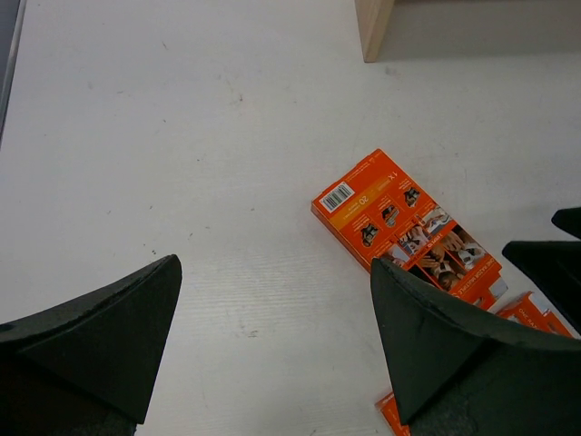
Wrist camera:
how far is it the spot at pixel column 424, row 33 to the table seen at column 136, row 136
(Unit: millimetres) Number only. 392
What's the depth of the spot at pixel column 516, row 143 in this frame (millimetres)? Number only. 417
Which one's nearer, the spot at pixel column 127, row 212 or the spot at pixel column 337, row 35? spot at pixel column 127, row 212
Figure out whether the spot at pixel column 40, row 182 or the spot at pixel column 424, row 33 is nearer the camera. spot at pixel column 40, row 182
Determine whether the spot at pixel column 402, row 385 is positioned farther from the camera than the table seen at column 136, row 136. no
